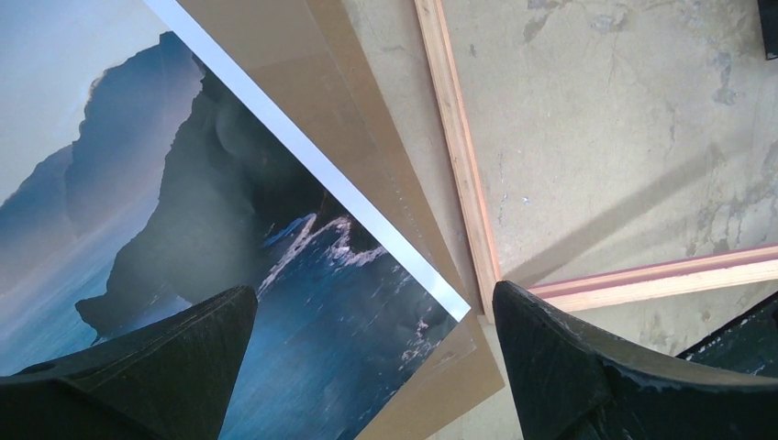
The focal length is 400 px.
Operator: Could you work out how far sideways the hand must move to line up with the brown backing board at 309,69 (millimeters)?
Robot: left: 55
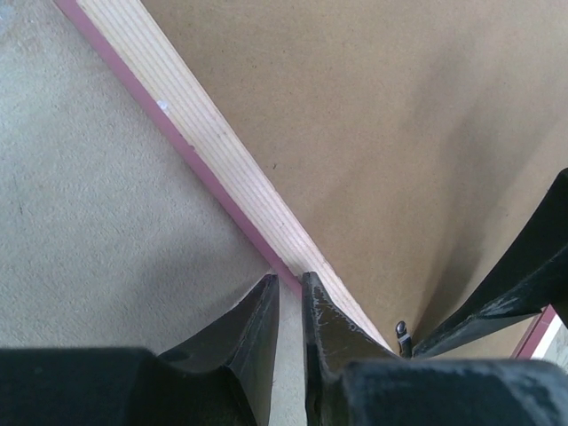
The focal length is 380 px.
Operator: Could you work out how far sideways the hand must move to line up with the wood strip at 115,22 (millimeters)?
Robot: left: 50
